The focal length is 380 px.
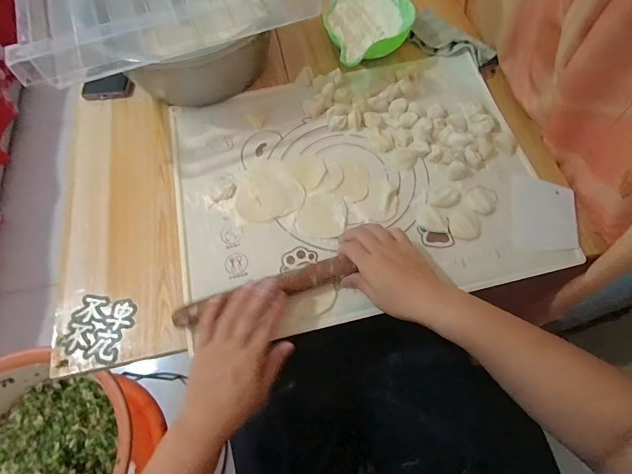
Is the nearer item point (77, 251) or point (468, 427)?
point (468, 427)

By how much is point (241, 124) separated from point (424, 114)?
28.3 centimetres

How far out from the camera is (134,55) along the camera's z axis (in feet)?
1.665

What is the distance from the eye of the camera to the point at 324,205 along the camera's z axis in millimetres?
520

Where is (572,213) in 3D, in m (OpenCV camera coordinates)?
(0.349, -0.032, 0.507)

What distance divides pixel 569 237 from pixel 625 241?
0.290 feet

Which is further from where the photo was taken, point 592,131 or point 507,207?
point 507,207

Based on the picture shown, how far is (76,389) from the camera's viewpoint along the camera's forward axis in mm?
611

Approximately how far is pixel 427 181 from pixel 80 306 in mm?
486

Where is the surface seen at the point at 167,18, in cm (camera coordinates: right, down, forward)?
(-20.4, -30.1, 52.6)

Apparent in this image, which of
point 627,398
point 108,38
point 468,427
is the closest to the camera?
point 627,398

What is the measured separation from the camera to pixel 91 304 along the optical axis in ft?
1.571

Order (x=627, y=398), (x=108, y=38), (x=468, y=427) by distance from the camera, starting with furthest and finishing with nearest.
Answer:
1. (x=108, y=38)
2. (x=468, y=427)
3. (x=627, y=398)

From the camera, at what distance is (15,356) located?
0.578 meters

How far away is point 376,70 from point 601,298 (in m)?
0.614

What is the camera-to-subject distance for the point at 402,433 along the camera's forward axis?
473 millimetres

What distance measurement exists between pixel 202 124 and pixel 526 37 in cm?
49.7

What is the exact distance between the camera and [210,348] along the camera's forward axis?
0.393 meters

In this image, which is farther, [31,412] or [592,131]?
[31,412]

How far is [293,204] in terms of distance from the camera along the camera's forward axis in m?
0.522

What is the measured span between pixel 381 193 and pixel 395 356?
0.733ft

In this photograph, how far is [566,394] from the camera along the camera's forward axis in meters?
0.325

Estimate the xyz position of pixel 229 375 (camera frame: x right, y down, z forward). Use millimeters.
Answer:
(-86, 138, 379)
